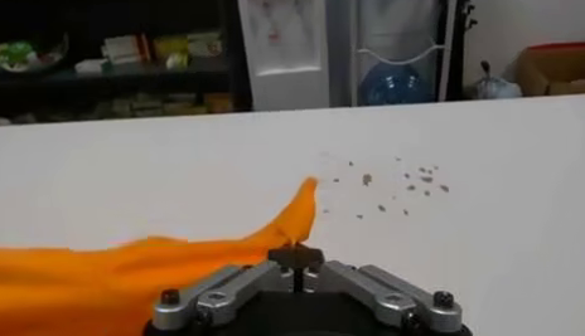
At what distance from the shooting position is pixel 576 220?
335mm

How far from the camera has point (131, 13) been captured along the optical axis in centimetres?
179.8

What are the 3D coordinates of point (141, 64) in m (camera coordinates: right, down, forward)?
(-0.657, -0.449, 1.747)

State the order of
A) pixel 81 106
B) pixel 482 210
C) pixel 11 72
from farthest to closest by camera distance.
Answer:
pixel 81 106 → pixel 11 72 → pixel 482 210

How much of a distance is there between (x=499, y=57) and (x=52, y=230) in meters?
1.931

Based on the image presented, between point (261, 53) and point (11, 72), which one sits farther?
point (11, 72)

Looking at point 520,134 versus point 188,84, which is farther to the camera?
point 188,84

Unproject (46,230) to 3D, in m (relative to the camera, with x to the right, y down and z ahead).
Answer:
(-0.235, 0.060, 0.381)

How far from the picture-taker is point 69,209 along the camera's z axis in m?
0.406

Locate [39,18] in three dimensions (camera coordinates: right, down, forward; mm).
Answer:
(-1178, -698, 1831)

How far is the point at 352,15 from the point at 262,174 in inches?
48.96

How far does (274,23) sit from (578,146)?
1.201 m

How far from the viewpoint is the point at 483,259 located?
31.3 centimetres

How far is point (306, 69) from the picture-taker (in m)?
1.536

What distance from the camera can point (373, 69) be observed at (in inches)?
67.32

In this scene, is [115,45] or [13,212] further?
[115,45]

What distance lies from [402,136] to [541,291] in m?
0.215

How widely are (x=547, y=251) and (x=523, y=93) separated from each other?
1.670m

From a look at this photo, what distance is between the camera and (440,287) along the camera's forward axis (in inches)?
11.65

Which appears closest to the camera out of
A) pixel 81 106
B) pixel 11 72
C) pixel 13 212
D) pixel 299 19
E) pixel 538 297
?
pixel 538 297

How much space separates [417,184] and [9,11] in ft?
7.084

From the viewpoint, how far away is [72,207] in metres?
0.409

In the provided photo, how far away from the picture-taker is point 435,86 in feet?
5.281
